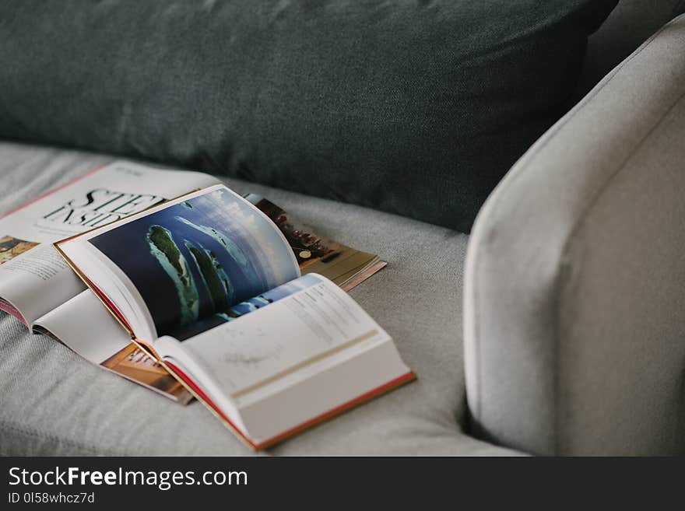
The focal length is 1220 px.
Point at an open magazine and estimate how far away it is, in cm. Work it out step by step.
Position in the image: (238, 312)
Edge pixels: (98, 228), (372, 396)
Span in the image = √((372 − 98)² + (396 − 228)²) = 321 px
True span ≈ 34.0 cm
Depth = focal length × true span ÷ span in the image = 1220 × 34.0 ÷ 321 = 129.2 cm
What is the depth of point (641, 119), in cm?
119.3
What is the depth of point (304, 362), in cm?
121.1
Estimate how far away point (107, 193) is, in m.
1.606
